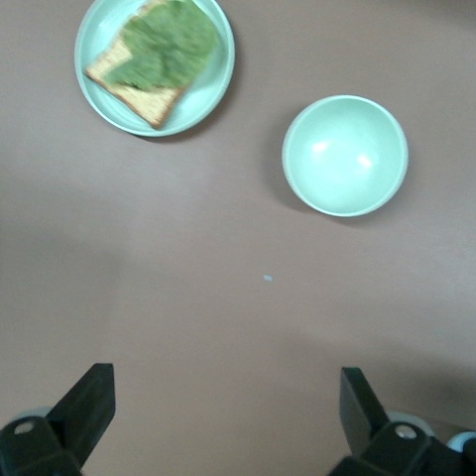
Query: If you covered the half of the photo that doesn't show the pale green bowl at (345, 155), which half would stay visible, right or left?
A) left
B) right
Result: B
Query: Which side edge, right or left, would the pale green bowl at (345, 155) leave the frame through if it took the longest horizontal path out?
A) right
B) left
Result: B
